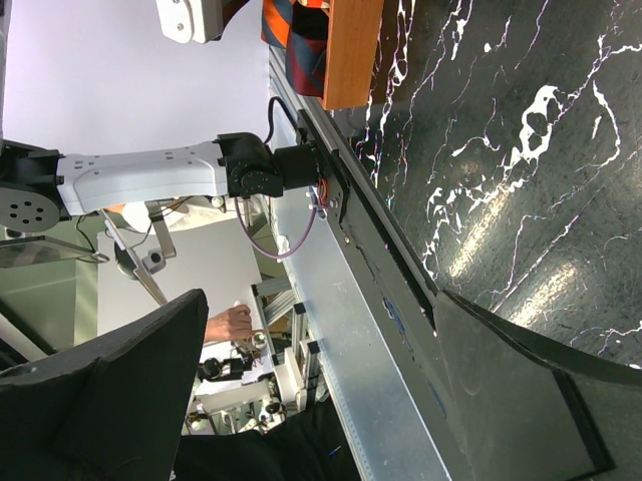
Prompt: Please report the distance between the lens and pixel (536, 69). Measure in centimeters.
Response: 21.7 cm.

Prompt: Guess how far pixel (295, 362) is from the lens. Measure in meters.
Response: 1.134 m.

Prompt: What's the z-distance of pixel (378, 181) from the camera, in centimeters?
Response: 43.6 cm.

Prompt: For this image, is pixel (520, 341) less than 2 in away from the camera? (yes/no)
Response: No.

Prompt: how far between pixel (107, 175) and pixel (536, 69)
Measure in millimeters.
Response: 452 mm.

